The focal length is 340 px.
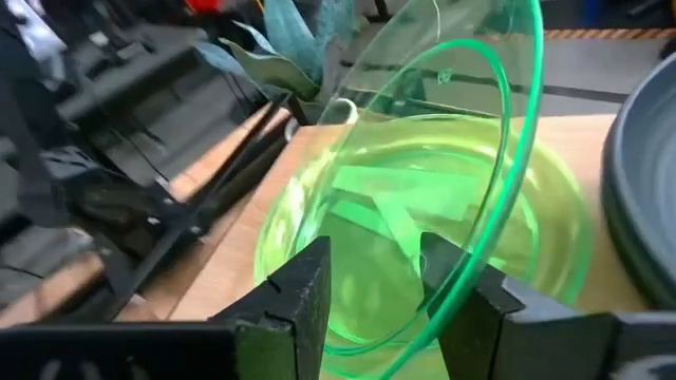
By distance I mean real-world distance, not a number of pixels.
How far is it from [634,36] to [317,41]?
2284 mm

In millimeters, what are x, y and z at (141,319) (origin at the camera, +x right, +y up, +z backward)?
(-242, -152, -402)

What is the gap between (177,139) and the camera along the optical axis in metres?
2.76

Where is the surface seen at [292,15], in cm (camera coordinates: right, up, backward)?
(-6.4, 21.3, -41.4)

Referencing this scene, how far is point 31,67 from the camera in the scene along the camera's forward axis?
344 mm

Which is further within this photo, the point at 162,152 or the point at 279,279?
the point at 162,152

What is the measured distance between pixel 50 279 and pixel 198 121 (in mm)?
2570

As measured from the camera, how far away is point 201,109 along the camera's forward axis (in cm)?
305.3

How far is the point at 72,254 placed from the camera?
0.55 meters

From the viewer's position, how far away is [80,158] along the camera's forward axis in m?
0.38

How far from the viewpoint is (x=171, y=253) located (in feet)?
1.47

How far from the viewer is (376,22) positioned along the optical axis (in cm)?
327.2

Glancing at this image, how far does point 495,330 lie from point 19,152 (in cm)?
45.1

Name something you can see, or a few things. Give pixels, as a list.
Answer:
- green plate (424, 211)

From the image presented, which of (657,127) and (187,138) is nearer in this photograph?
(657,127)

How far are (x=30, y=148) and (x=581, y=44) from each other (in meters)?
2.46

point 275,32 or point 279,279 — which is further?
point 275,32

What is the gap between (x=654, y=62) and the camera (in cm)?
165.9
